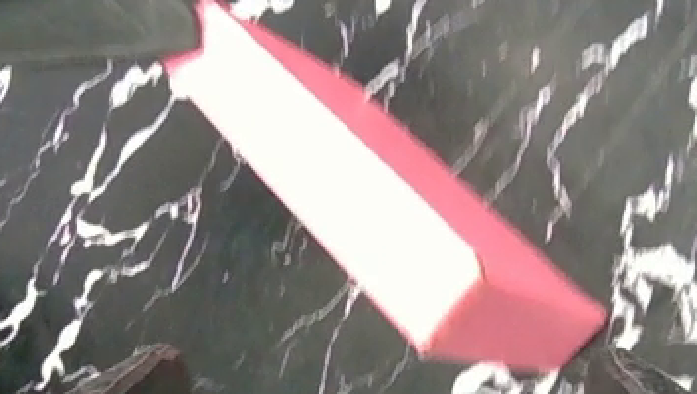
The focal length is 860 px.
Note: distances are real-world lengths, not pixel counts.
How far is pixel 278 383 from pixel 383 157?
0.123m

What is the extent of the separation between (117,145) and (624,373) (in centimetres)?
30.4

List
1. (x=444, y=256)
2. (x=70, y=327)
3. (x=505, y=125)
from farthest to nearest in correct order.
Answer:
(x=70, y=327) > (x=505, y=125) > (x=444, y=256)

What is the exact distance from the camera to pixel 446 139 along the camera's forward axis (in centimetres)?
29.6

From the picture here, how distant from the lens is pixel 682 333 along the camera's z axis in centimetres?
23.8

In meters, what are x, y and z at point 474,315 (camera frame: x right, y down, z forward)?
(0.030, 0.028, 0.200)

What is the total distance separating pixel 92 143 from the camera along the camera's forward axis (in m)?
0.395

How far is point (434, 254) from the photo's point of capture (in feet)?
0.652

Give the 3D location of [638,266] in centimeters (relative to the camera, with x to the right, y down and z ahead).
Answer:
(8.7, 2.1, 24.9)

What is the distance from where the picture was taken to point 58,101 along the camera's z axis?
0.415 metres

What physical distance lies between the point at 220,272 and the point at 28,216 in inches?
4.79

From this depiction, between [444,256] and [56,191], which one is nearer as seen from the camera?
[444,256]

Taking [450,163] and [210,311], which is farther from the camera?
[210,311]

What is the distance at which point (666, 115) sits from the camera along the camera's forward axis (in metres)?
0.256

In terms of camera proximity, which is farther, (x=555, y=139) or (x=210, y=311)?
(x=210, y=311)

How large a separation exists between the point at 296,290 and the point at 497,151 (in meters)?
0.090

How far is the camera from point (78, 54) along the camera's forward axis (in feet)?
0.833

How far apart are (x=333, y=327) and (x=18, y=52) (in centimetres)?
13.2

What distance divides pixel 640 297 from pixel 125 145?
0.233m

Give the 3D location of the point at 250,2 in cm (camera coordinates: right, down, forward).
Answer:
(-3.9, -7.9, 36.2)

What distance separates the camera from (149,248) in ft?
1.184

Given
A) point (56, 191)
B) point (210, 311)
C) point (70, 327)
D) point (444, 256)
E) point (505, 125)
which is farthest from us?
point (56, 191)

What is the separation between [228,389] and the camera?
0.322m
